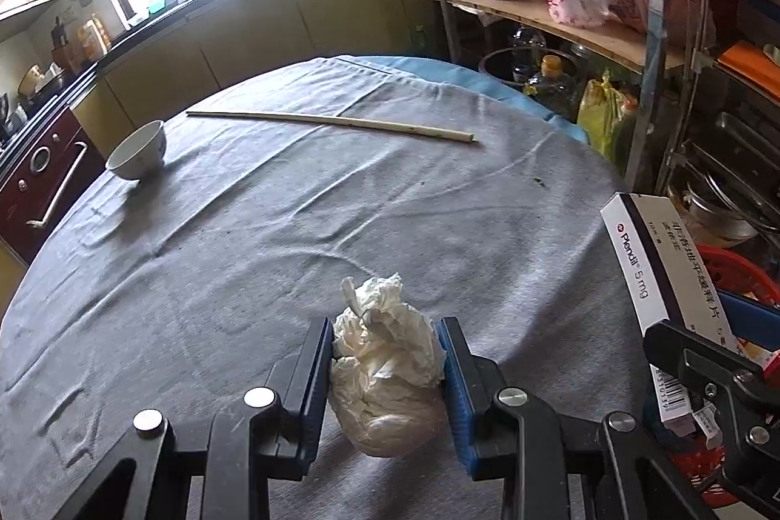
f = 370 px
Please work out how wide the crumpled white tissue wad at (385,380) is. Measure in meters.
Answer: 0.03 m
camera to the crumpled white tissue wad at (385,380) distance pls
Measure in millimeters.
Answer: 98 mm
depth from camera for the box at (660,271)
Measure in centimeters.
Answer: 12 cm
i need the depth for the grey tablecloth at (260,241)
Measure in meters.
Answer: 0.33 m
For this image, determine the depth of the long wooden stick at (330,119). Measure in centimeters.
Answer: 44 cm
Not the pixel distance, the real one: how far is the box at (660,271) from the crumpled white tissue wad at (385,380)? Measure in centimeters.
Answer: 12 cm
